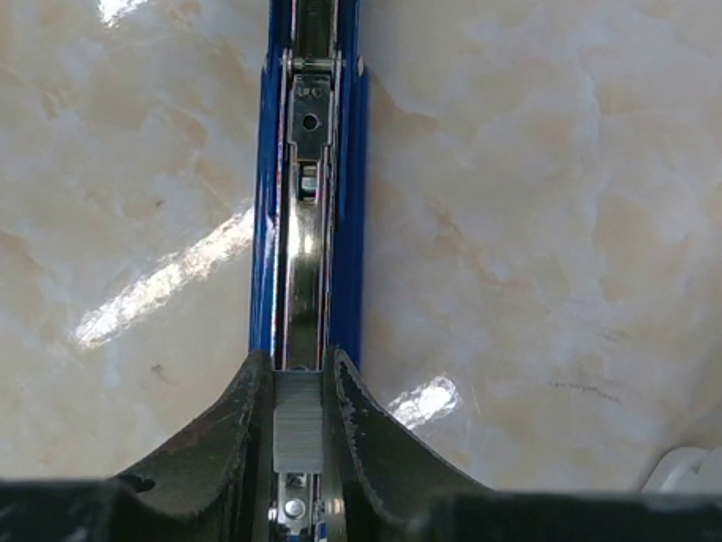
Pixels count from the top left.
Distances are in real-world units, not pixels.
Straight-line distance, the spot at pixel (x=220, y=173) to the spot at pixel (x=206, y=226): 1.7 centimetres.
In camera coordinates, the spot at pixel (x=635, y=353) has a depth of 20.1 centimetres.
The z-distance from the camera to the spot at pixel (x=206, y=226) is 19.3 centimetres.
